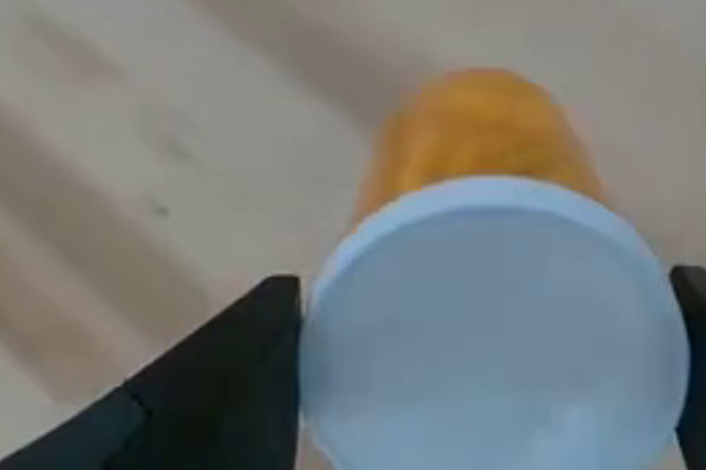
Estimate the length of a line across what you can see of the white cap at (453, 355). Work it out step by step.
Real size: about 4.2 cm
Edges: (299, 355), (688, 355)
Size in pixels = 688 - 299 = 389 px
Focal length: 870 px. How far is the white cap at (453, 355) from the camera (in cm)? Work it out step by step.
Distance = focal length * real size / size in pixels = 870 * 4.2 / 389 = 9.4 cm
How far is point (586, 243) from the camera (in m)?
0.089
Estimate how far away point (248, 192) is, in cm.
36.1
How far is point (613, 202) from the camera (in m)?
0.328
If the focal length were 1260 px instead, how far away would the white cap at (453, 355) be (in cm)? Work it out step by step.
Distance = focal length * real size / size in pixels = 1260 * 4.2 / 389 = 13.6 cm
